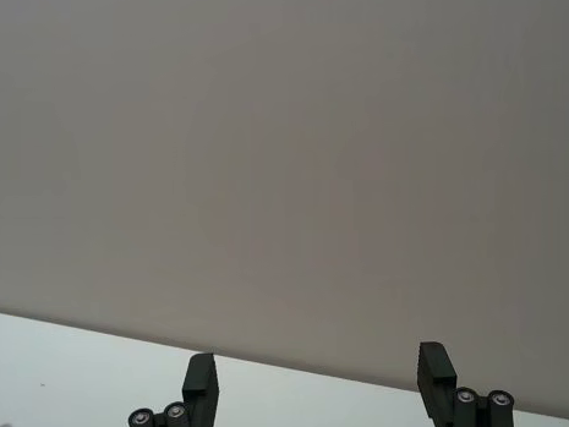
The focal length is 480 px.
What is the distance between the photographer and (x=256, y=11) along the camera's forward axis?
0.350m

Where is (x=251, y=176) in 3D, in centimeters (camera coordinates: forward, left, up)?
(39.4, 2.6, 2.9)

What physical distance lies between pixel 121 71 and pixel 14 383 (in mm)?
286

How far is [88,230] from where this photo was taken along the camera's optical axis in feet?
1.525

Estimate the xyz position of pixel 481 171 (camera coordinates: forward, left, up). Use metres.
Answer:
(0.337, -0.140, 0.029)

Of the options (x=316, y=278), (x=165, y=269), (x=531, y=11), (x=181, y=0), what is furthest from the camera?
(x=165, y=269)

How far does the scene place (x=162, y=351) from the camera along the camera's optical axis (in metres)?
0.465

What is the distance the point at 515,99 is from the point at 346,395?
269mm

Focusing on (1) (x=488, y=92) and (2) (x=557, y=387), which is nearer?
(1) (x=488, y=92)

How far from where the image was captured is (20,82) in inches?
17.00

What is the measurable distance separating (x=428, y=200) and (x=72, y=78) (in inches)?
12.11

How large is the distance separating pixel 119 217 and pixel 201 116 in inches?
5.16

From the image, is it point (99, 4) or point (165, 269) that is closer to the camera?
point (99, 4)

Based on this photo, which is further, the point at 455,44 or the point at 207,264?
the point at 207,264

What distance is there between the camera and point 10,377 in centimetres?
43.1

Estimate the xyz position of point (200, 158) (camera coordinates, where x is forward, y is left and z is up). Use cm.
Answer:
(40.3, 6.9, 4.5)

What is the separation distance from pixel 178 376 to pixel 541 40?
1.269 feet

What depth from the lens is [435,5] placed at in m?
0.314

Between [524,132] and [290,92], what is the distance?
0.545ft

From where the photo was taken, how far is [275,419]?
385 mm

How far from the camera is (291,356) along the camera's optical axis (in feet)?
1.446

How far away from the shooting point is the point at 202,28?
14.43 inches

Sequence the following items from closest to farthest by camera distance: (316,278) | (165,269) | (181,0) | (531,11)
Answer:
(531,11)
(181,0)
(316,278)
(165,269)
